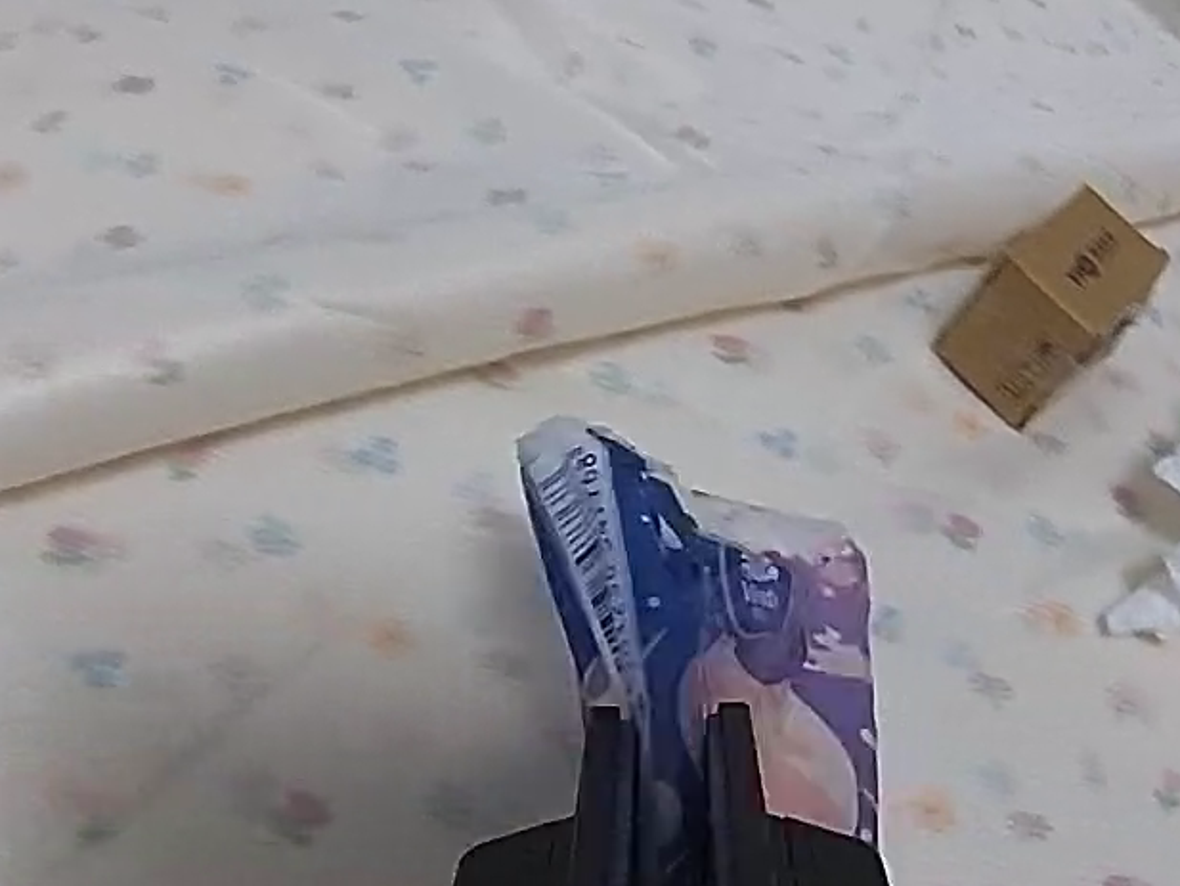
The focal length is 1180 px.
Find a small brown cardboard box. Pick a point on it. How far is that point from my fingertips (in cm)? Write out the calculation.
Where the fingertips would meet: pixel (655, 752), depth ≈ 13.1 cm
Small brown cardboard box: pixel (1066, 286), depth ≈ 21.9 cm
Forward = object depth − fingertip depth = 21.9 − 13.1 = 8.8 cm
Right of the fingertips ≈ 8.0 cm
Down from the fingertips ≈ -6.6 cm
Straight-line distance = √(forward² + right² + down²) = √(8.8² + 8.0² + (-6.6)²) = 13.6 cm
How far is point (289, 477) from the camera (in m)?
0.18
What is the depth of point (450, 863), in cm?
15.1
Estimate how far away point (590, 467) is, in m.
0.13
